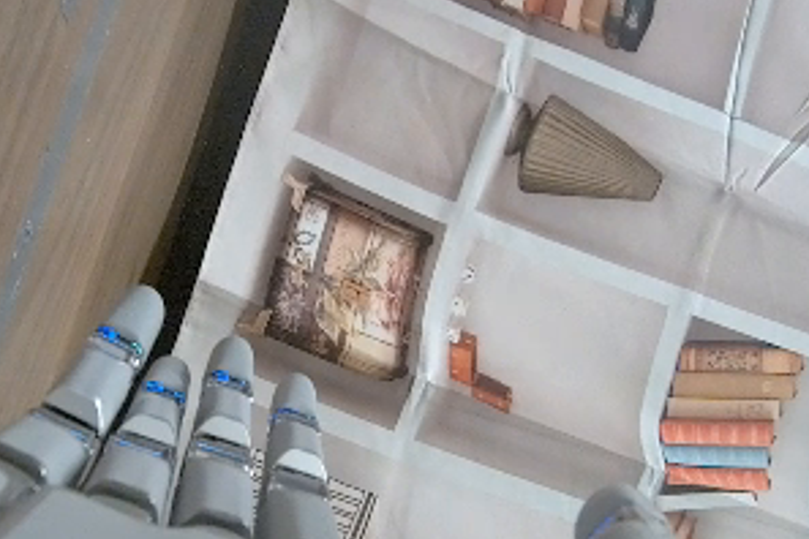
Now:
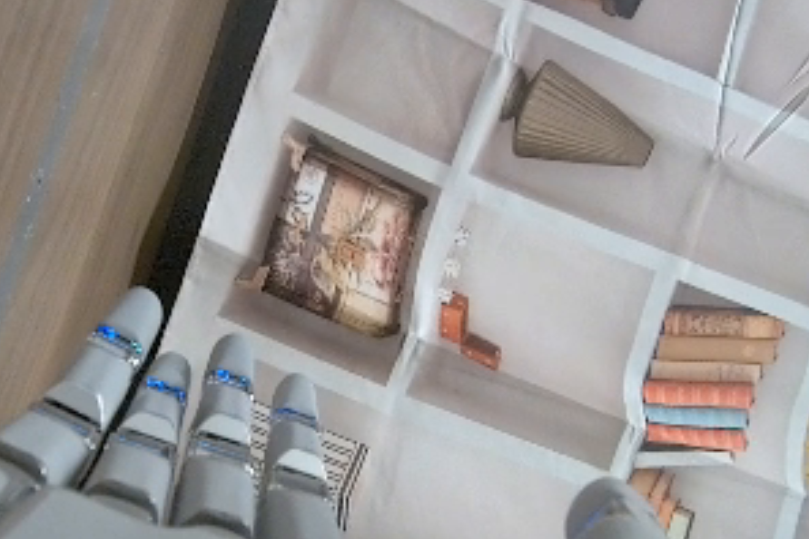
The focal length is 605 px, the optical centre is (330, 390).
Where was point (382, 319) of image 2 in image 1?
[389, 362]
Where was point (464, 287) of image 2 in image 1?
[472, 326]
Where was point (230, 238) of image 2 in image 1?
[230, 280]
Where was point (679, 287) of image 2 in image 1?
[694, 322]
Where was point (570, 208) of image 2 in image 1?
[579, 243]
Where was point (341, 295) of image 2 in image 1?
[346, 337]
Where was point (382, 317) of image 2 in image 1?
[389, 359]
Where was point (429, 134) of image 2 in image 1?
[432, 171]
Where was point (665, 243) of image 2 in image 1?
[678, 278]
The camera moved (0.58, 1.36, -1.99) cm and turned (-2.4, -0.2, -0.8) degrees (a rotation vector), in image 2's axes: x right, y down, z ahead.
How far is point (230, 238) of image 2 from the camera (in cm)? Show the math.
Same point in image 1: (230, 280)
Lens distortion: small, but non-square pixels can throw off triangulation
Depth by eye ≈ 46.9 cm
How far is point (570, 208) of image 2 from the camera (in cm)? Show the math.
Same point in image 1: (579, 243)
Lens distortion: small, but non-square pixels can throw off triangulation
Depth by eye ≈ 52.9 cm
